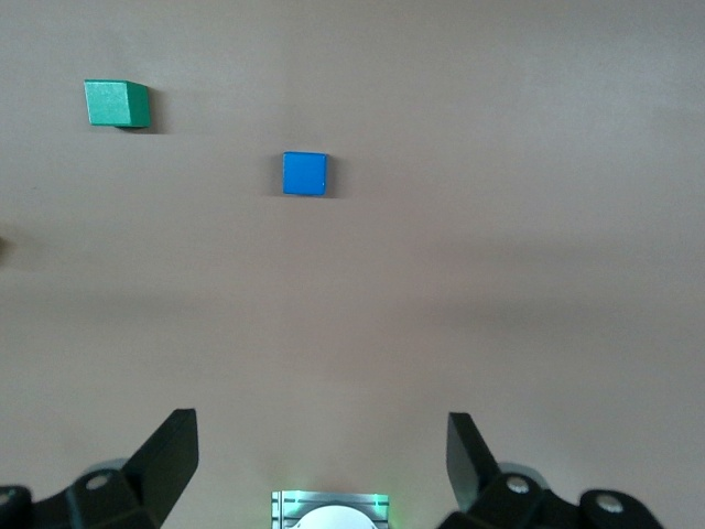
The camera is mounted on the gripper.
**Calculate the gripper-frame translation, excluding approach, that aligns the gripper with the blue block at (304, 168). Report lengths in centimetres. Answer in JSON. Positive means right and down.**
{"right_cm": -4.7, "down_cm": -13.6}

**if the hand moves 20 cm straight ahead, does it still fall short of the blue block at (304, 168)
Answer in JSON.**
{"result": true}

